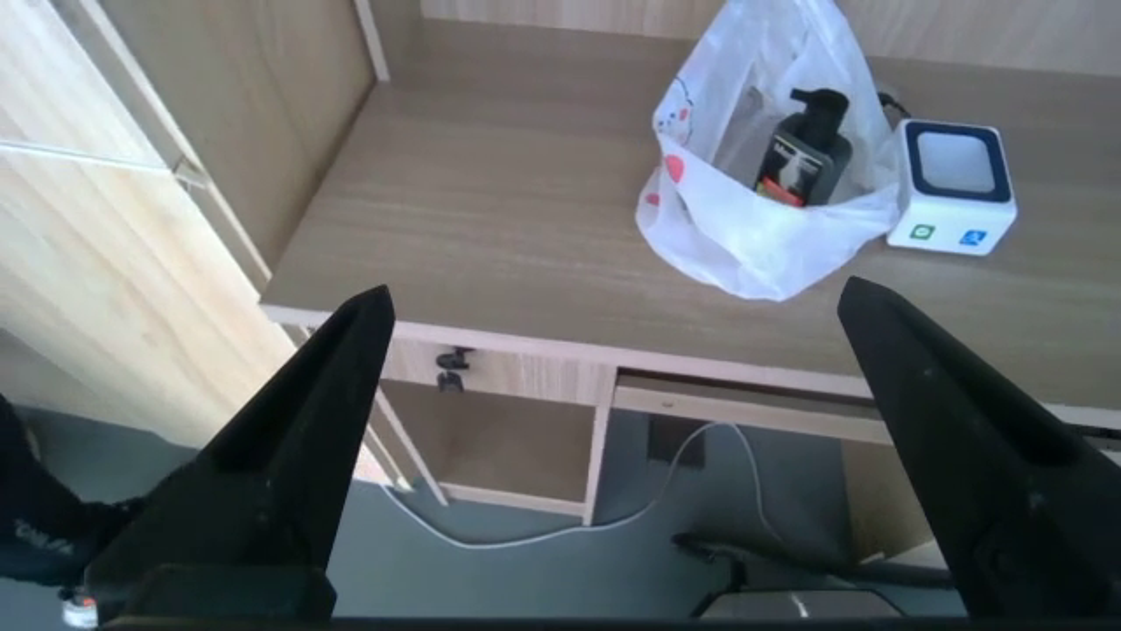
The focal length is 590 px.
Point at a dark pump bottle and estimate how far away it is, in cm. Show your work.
Pixel: (808, 156)
Opposite edges: (774, 132), (846, 164)
Size in the image = √((846 − 774)² + (164 − 132)²) = 79 px
True size ≈ 6.4 cm
Distance = focal length × true size / size in the image = 590 × 6.4 / 79 = 47.8 cm
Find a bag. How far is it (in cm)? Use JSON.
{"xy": [757, 246], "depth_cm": 46.1}
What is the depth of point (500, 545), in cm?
108.3
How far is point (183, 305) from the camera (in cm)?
62.0
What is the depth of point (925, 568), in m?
0.973
